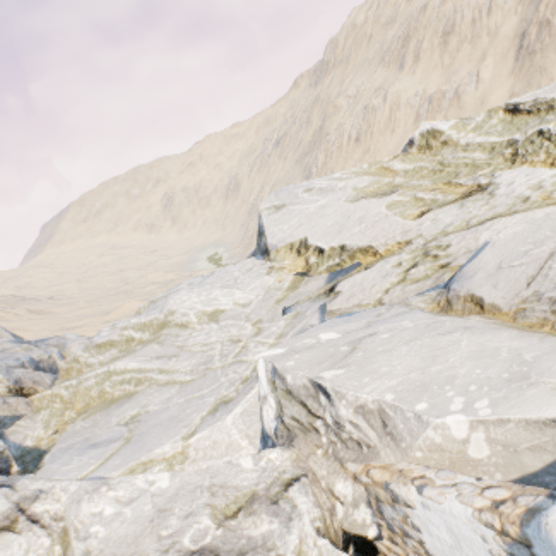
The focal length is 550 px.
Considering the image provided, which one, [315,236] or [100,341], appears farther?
[100,341]

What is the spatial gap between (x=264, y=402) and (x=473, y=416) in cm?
317

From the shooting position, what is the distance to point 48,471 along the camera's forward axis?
11.6 m

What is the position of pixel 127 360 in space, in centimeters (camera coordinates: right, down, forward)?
(-365, 215, 1471)

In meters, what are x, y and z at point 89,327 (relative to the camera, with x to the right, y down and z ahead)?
(-16.45, 4.80, 53.74)

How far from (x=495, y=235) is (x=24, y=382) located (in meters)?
15.0

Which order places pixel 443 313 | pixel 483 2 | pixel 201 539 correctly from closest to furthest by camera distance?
pixel 201 539 < pixel 443 313 < pixel 483 2

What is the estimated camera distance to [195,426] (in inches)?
383

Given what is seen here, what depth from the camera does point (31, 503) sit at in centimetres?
700

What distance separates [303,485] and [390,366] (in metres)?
1.74

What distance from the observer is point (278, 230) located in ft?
52.6

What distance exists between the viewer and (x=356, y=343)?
7.27 m

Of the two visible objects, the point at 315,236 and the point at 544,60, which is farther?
the point at 544,60

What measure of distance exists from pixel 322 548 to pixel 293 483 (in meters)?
0.86

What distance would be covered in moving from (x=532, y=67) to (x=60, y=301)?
6091 cm

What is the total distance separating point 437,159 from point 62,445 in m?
11.6

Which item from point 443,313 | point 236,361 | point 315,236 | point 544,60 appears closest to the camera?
point 443,313

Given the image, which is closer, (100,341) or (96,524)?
(96,524)

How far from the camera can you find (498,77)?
58060mm

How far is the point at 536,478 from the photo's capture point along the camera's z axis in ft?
18.0

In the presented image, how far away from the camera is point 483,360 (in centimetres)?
632

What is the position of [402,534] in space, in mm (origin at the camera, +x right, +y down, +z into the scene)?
(1442, 2968, 5941)

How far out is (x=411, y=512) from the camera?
215 inches
